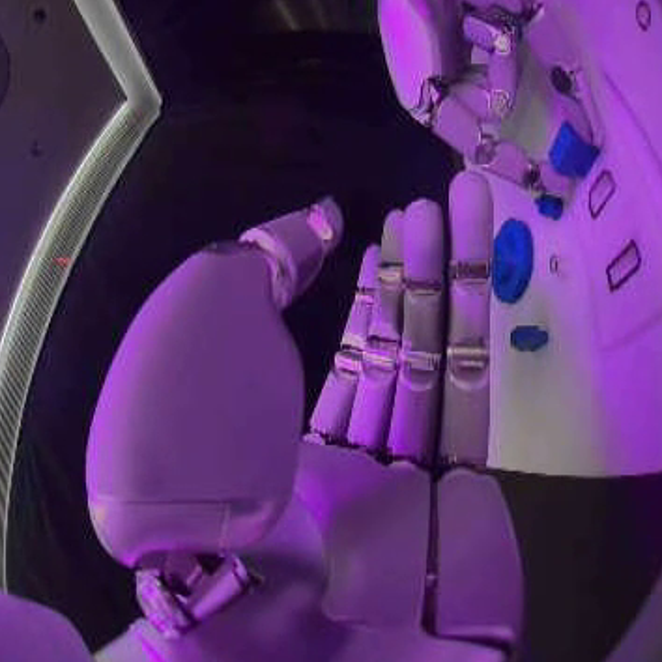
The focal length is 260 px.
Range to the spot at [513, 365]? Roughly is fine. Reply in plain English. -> In camera coordinates, the spot at [513, 365] has a depth of 8 inches.
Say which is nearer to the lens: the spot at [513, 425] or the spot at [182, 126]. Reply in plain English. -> In this photo, of the spot at [513, 425] and the spot at [182, 126], the one closer to the camera is the spot at [513, 425].
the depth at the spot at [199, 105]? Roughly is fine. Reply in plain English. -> From where the picture was taken, the spot at [199, 105] is about 36 inches away.
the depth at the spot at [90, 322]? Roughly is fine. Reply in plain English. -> The spot at [90, 322] appears at a camera distance of 25 inches.
